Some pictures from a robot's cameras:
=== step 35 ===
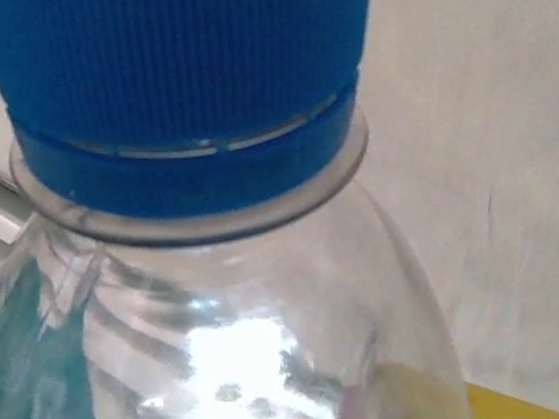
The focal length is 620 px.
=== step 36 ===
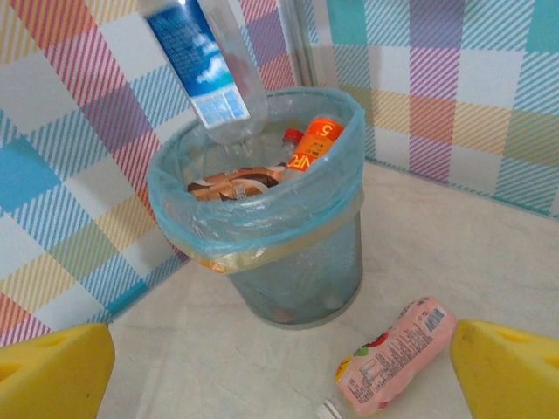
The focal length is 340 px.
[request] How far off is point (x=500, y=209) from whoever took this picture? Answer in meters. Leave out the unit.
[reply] 0.602
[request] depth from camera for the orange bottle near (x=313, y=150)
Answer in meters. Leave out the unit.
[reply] 0.395
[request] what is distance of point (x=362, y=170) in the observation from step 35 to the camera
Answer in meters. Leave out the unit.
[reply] 0.194
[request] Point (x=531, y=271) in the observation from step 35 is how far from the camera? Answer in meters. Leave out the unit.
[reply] 0.209
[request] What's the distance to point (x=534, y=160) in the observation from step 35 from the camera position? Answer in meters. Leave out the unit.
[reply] 0.194
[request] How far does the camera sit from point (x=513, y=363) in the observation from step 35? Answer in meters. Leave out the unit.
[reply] 0.222
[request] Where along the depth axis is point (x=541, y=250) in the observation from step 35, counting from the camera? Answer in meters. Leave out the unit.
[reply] 0.206
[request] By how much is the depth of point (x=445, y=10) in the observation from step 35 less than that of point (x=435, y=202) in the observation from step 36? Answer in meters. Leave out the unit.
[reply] 0.478
